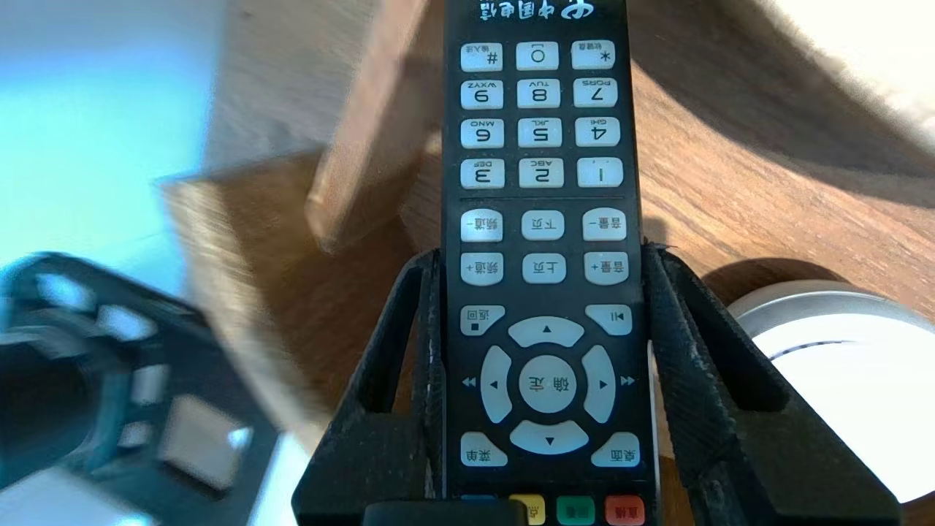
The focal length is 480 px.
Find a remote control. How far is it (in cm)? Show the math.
Position in the image: (540, 146)
Edge pixels: (443, 263), (640, 262)
Span in pixels = sqrt((640 - 443)^2 + (263 - 262)^2) = 197 px
True span: about 3.7 cm
Distance = focal length * true span / span in pixels = 480 * 3.7 / 197 = 9.0 cm
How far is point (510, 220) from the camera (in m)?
0.091
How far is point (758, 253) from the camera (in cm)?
18.8
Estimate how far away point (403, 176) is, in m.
0.206
